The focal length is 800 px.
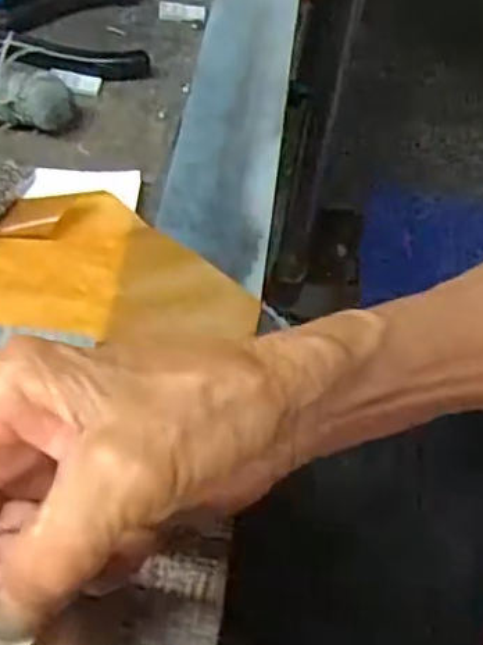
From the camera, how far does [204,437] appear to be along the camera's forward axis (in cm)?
20.0

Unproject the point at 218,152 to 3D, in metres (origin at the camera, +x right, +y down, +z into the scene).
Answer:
(-0.012, -0.088, 0.408)

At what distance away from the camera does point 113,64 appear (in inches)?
17.35

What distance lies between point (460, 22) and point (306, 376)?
1434 millimetres

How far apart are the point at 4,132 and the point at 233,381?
26.1 centimetres

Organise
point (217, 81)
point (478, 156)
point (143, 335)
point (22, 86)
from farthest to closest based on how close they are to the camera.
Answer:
point (478, 156) > point (217, 81) > point (22, 86) > point (143, 335)

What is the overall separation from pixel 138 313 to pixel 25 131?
144 mm

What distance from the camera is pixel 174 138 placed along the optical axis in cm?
41.9

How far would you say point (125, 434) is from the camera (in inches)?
7.65

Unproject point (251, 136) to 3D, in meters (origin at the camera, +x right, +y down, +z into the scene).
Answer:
(0.005, -0.097, 0.412)

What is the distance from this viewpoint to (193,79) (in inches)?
17.65

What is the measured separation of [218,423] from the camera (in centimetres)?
20.3

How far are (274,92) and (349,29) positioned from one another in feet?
3.768

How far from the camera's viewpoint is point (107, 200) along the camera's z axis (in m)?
0.368

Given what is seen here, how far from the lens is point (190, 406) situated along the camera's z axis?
20.1 cm

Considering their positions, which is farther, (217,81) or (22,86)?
(217,81)

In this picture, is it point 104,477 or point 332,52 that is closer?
point 104,477

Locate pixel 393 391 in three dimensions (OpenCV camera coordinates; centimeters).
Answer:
(4.8, 2.1, 25.8)

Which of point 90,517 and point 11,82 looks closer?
point 90,517

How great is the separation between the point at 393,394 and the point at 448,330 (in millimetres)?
29

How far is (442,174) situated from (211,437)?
146.6 centimetres

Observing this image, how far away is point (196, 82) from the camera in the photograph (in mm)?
445

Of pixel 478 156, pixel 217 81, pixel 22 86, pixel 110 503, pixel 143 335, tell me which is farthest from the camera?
pixel 478 156
